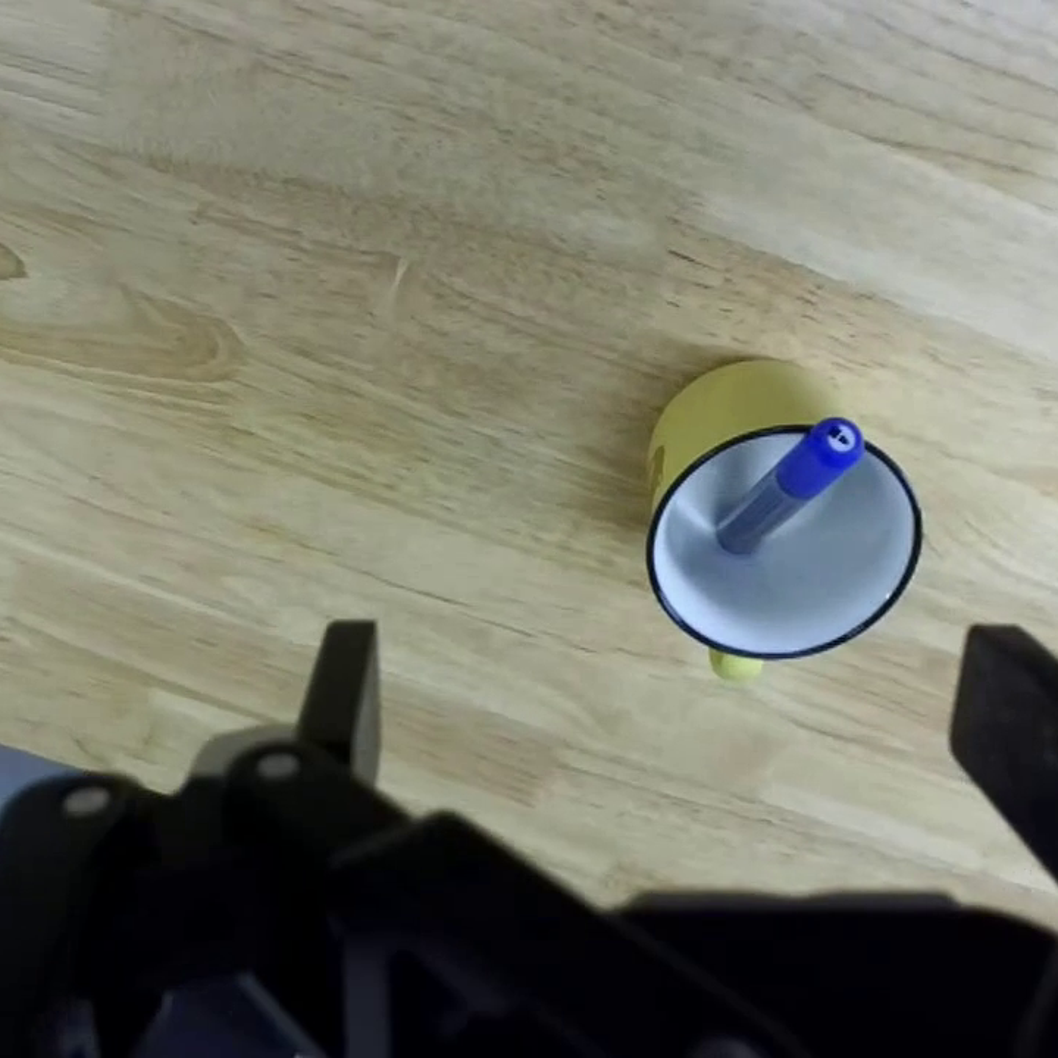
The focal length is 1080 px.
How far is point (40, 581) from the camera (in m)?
0.527
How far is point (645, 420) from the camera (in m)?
0.460
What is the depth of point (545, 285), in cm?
43.6
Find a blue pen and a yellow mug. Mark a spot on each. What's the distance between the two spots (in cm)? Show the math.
Blue pen: pixel (829, 450), depth ≈ 34.2 cm
Yellow mug: pixel (770, 604), depth ≈ 42.6 cm
Gap in the image plane ≈ 5.5 cm
Depth gap = 42.6 − 34.2 = 8.4 cm
Total distance = √(gap in the image plane² + depth gap²) = √(5.5² + 8.4²) = 10.0 cm
